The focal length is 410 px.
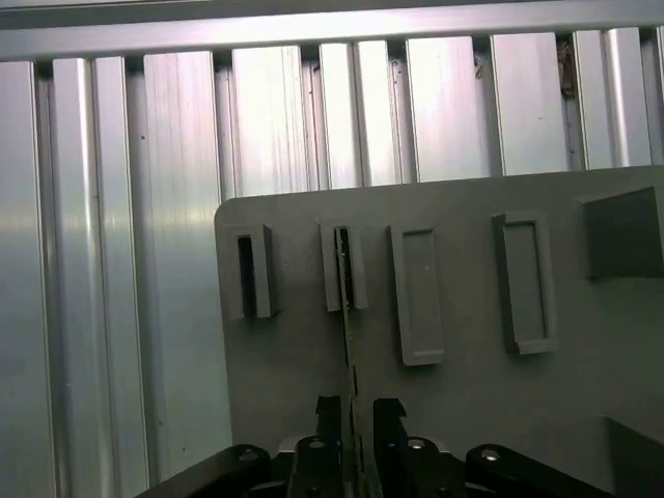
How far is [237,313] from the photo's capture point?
16.0 centimetres

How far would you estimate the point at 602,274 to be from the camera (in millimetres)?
171

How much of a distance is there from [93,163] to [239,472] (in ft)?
0.50

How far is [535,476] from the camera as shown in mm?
95

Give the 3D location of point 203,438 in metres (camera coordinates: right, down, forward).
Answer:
(-0.055, 0.080, 0.178)

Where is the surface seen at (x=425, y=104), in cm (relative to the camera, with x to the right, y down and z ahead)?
(4.4, -6.9, 18.7)

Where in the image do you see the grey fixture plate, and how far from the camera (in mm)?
(467, 415), 175 mm

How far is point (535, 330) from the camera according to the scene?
16.8 cm

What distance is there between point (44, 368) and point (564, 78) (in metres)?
0.27

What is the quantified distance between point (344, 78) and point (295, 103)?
0.084 feet

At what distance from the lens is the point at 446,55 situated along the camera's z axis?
188 mm

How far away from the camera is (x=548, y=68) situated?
0.622 ft

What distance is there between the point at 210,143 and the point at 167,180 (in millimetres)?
25

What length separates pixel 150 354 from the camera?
179 millimetres

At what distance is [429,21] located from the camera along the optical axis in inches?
7.40
